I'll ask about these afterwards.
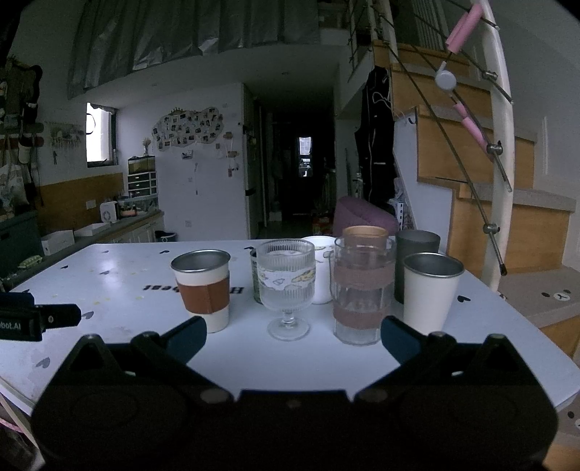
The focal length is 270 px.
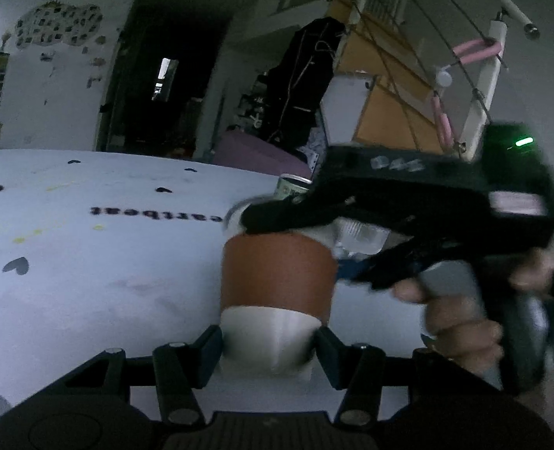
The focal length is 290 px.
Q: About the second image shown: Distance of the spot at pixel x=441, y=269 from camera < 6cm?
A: No.
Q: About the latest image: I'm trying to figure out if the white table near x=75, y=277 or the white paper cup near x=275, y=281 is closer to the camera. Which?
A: The white paper cup is closer to the camera.
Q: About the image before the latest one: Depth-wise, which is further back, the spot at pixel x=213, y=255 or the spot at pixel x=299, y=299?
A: My answer is the spot at pixel x=213, y=255.
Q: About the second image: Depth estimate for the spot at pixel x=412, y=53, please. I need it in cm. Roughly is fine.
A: 130cm or so.
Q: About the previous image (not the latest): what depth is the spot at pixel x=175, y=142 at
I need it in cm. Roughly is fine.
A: Around 269cm.
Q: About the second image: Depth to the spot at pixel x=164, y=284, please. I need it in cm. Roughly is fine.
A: Estimated at 23cm.
